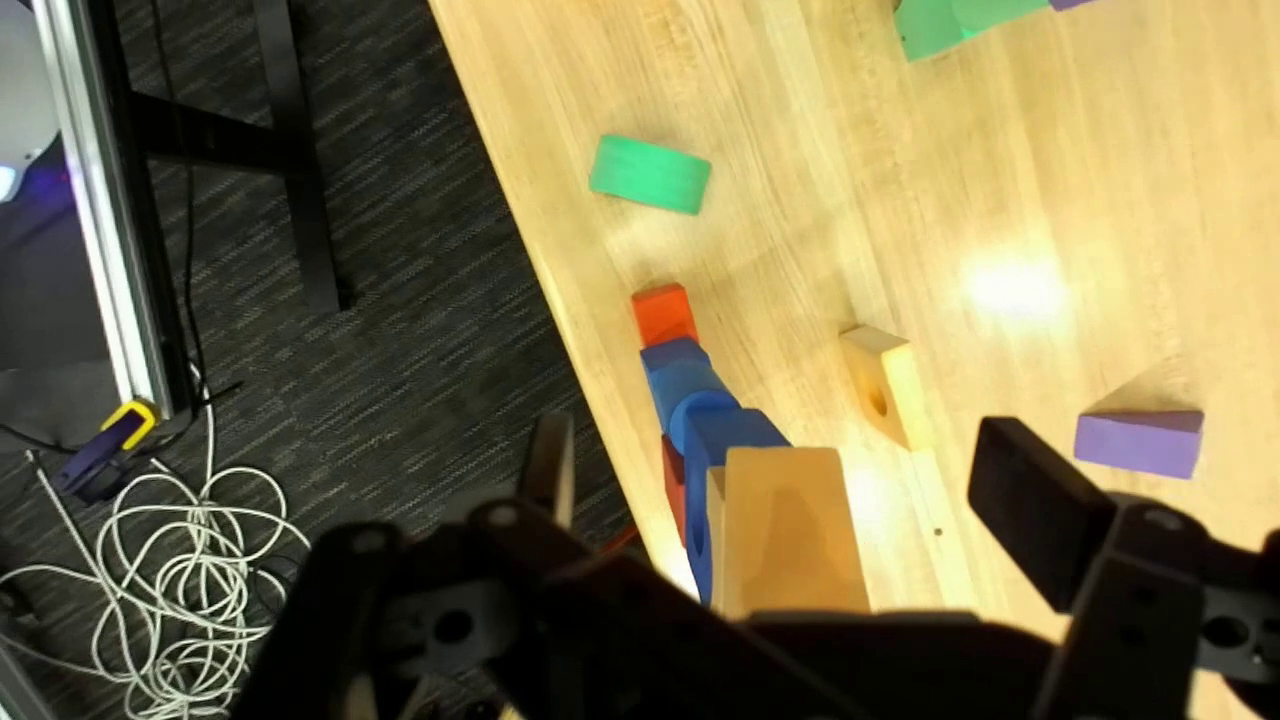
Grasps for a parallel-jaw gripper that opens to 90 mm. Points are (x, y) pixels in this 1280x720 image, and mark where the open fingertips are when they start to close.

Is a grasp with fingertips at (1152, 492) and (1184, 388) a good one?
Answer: Yes

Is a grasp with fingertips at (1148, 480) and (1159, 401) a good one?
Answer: Yes

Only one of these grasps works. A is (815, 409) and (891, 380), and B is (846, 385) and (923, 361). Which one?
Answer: B

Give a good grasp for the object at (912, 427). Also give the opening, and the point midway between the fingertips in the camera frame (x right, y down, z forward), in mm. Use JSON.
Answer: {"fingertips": [[845, 406], [935, 374]], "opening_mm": 67, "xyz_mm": [176, 21, 517]}

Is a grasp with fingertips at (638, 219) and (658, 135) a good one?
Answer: Yes

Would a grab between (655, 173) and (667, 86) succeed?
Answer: No

